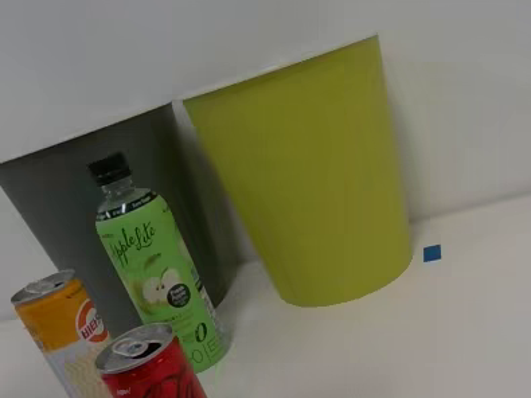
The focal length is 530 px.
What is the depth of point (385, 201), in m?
0.514
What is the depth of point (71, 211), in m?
0.491
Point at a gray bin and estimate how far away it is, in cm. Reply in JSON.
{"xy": [73, 203], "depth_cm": 48.7}
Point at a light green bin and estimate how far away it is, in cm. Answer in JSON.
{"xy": [311, 175], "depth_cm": 46.8}
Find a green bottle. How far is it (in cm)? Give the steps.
Location: (152, 273)
Edge pixels: (108, 171), (207, 368)
Size in the image = sqrt((207 - 108)**2 + (368 - 171)**2) = 220 px
Real size ~ 19.4 cm
Distance from the camera = focal length * real size / size in the image = 530 * 19.4 / 220 = 46.7 cm
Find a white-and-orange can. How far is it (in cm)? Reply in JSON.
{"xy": [61, 342], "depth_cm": 41.1}
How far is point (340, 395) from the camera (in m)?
0.398
